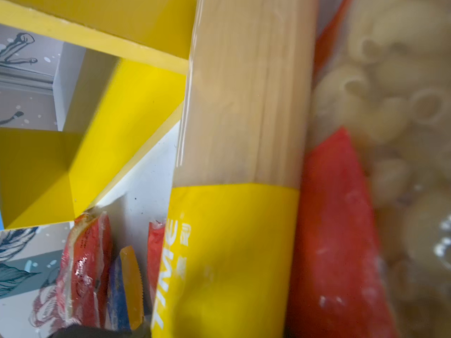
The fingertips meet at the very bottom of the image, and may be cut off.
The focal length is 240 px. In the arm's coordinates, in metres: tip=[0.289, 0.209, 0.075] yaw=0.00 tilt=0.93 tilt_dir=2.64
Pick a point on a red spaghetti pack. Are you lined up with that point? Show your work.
Red spaghetti pack: at (87, 255)
Going straight down, the gripper lands at: (213, 334)
Offset right in the picture ≈ -0.268 m
Offset up in the picture ≈ -0.032 m, ignoring height (the point only appears above the landing spot because of the viewpoint)
Picture right, in the arm's axes = (cos(yaw), sin(yaw)) = (cos(0.00), sin(0.00)) = (1.000, 0.000)
Picture up, in the arm's axes = (-sin(yaw), cos(yaw)) = (0.000, 1.000)
Move = offset right · picture right + offset up · picture up = -0.268 · (1.000, 0.000) + (-0.032) · (0.000, 1.000) = (-0.268, -0.032) m
Target = tip + move = (0.289, 0.209) + (-0.268, -0.032) = (0.021, 0.177) m
Distance to move = √((-0.268)² + (-0.032)²) = 0.270 m
Lined up (within 0.02 m)? 0.270 ≥ 0.02, so no
